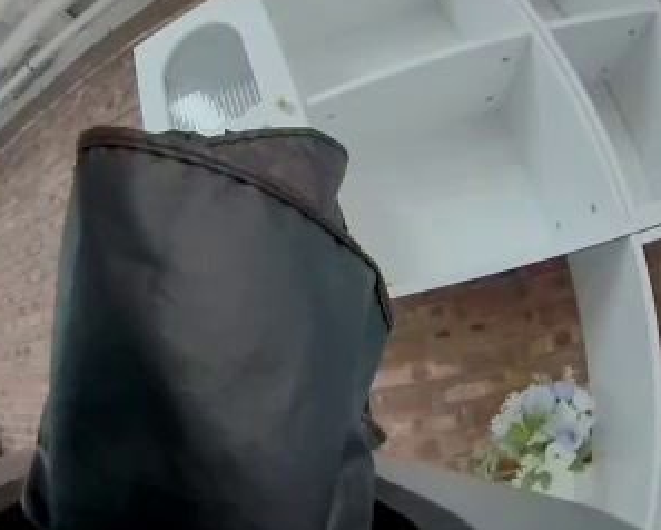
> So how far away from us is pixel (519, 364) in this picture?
0.720 meters
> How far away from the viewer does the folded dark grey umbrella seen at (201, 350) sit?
0.055 meters
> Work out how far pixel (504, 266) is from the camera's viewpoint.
0.679 meters
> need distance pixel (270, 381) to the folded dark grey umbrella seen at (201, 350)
0.015 meters
